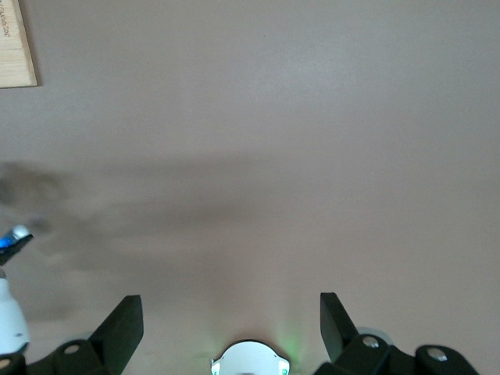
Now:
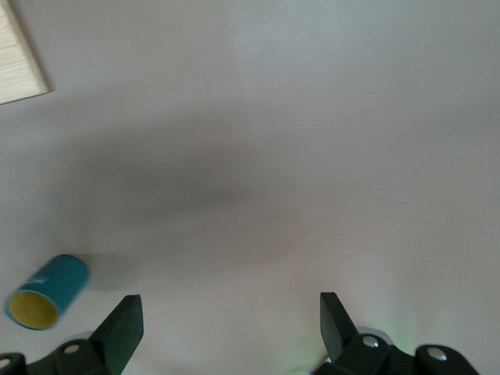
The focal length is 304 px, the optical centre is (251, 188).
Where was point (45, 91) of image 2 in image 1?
[35, 84]
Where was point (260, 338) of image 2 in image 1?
[172, 319]
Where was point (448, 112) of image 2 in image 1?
[331, 151]
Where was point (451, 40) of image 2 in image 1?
[334, 99]
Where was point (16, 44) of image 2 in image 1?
[21, 48]
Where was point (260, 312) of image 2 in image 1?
[174, 293]
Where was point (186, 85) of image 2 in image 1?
[139, 98]
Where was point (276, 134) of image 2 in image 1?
[201, 146]
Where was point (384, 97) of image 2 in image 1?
[284, 132]
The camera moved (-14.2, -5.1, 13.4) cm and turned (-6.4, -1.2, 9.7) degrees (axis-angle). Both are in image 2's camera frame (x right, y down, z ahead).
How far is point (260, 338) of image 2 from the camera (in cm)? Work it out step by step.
Same point in image 1: (172, 319)
Lens distortion: small
Corrected for the turn = (172, 319) rotated by (6.4, 1.2, -9.7) degrees = (201, 290)
Shift in x = 201 − 260 = -59 px
Pixels from centre = 201 − 251 = -50 px
Depth = (focal length × move right − pixels from centre × move ahead) / shift = (304 × (-14.2) − (-50) × 13.4) / (-59) = (-4316.8 − (-670)) / (-59) = -3646.8 / (-59) = 61.8 cm
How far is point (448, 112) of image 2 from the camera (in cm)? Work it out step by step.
Same point in image 1: (331, 151)
Lens distortion: small
Corrected for the turn = (331, 151) rotated by (6.4, 1.2, -9.7) degrees = (329, 102)
Shift in x = 329 − 448 = -119 px
Pixels from centre = 329 − 251 = 78 px
Depth = (focal length × move right − pixels from centre × move ahead) / shift = (304 × (-14.2) − 78 × 13.4) / (-119) = (-4316.8 − 1045.2) / (-119) = -5362 / (-119) = 45.1 cm
